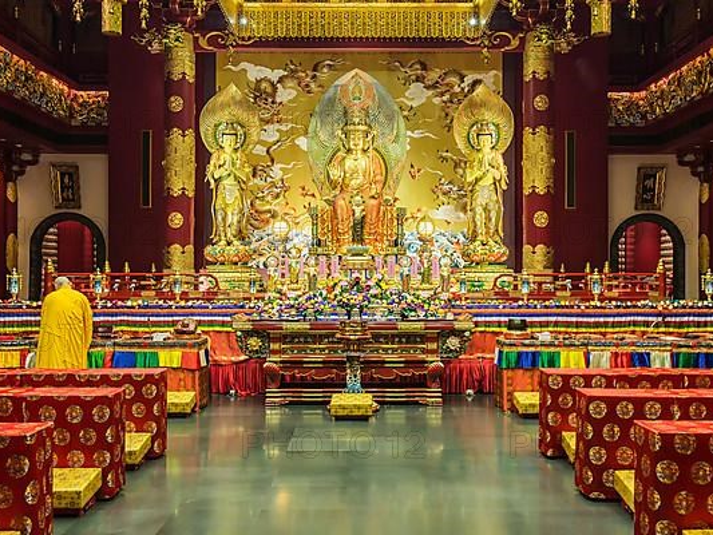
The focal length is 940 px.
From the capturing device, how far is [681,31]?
1301 centimetres

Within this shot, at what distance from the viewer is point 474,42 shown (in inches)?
472

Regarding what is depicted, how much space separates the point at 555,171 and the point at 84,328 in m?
7.97

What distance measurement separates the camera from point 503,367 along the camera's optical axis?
7173 mm

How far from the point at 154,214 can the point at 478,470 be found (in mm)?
8685

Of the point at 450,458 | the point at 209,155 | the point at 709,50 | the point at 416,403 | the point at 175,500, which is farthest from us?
the point at 209,155

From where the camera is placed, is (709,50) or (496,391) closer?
(496,391)

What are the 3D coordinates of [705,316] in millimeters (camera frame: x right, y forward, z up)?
(3237, 8694, -453)

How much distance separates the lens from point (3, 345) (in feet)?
24.3

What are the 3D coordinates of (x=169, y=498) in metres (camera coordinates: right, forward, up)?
(-0.89, 4.50, -1.10)

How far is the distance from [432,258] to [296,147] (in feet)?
12.4

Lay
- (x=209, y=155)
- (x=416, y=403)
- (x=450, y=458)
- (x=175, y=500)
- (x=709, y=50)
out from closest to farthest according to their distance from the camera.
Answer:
(x=175, y=500)
(x=450, y=458)
(x=416, y=403)
(x=709, y=50)
(x=209, y=155)

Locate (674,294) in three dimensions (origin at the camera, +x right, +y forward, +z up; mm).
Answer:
(4642, 13678, -400)

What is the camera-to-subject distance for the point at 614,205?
44.8 feet

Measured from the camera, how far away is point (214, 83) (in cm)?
1337

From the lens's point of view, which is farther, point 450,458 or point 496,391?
point 496,391

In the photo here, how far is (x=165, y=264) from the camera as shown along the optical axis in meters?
12.0

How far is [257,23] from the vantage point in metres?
11.6

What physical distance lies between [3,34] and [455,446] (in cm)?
868

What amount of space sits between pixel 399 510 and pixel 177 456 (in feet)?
5.61

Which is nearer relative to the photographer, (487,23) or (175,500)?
(175,500)

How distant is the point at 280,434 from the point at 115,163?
7694 millimetres

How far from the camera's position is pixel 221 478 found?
4.91 m
